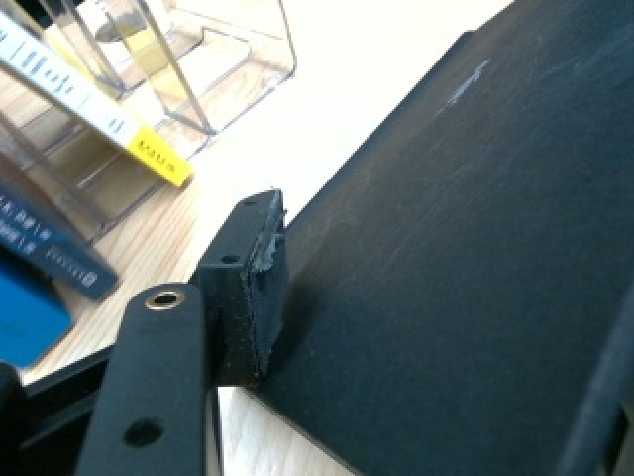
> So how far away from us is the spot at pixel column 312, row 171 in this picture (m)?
0.238 m
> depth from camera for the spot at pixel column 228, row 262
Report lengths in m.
0.083 m
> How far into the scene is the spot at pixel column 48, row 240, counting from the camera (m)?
0.179 m
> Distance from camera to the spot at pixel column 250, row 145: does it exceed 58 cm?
no
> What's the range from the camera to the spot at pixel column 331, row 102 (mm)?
270 mm
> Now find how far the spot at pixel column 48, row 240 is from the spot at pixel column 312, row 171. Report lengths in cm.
12.6 cm
